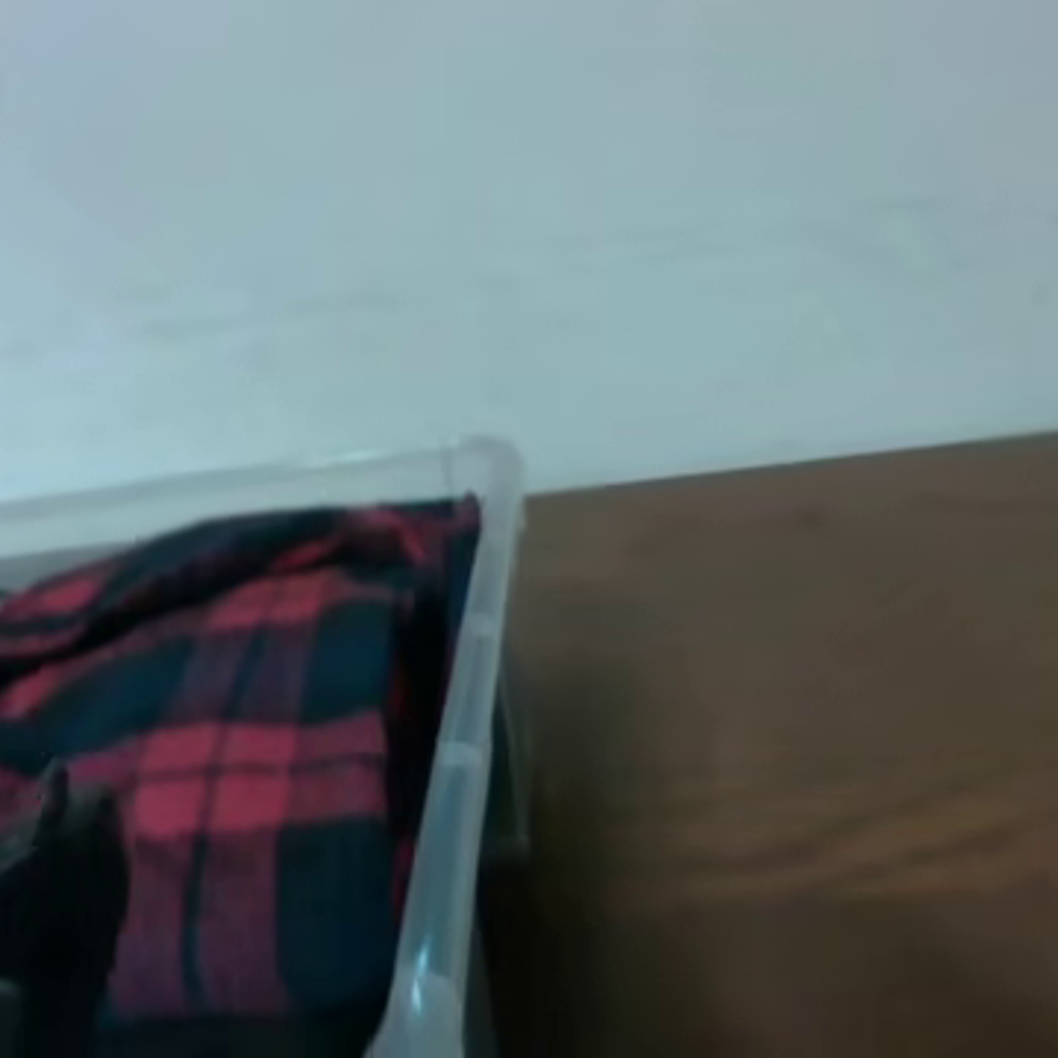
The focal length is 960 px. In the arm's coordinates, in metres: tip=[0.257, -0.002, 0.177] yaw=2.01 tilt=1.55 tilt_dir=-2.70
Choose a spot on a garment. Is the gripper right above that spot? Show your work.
Garment: at (216, 665)
Going straight down, the gripper lands: below the image
Offset right in the image ≈ -0.093 m
Offset up in the image ≈ 0.107 m
Image right, in the arm's axes = (cos(yaw), sin(yaw)) = (cos(2.01), sin(2.01)) = (-0.425, 0.905)
Image up, in the arm's axes = (-sin(yaw), cos(yaw)) = (-0.905, -0.425)
Move = offset right × image right + offset up × image up = -0.093 × (-0.425, 0.905) + 0.107 × (-0.905, -0.425) = (-0.057, -0.130) m
New position = tip + move = (0.257, -0.002) + (-0.057, -0.130) = (0.200, -0.132) m
Distance to move = √((-0.057)² + (-0.130)²) = 0.142 m
Lined up (within 0.02 m)? 0.142 ≥ 0.02, so no
